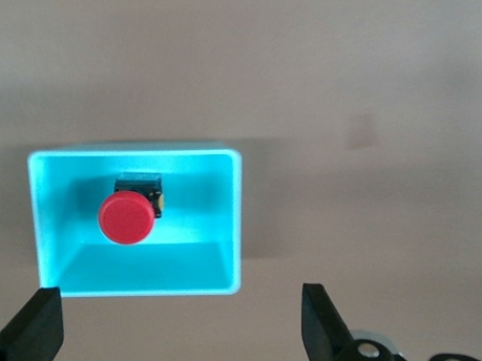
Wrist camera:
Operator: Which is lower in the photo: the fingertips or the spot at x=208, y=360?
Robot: In the photo, the spot at x=208, y=360 appears lower than the fingertips.
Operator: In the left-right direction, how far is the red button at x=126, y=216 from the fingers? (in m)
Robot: About 0.046 m left.
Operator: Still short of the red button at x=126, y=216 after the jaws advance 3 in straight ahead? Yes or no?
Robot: Yes.
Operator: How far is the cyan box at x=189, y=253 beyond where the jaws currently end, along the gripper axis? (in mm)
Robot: That'd be 182 mm.
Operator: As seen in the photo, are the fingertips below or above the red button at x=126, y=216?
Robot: The fingertips appear below the red button at x=126, y=216 in the photo.
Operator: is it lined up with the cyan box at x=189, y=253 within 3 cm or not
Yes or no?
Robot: No.
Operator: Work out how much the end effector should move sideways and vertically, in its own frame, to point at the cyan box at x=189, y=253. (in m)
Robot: Move the gripper 0.008 m left and 0.050 m down.
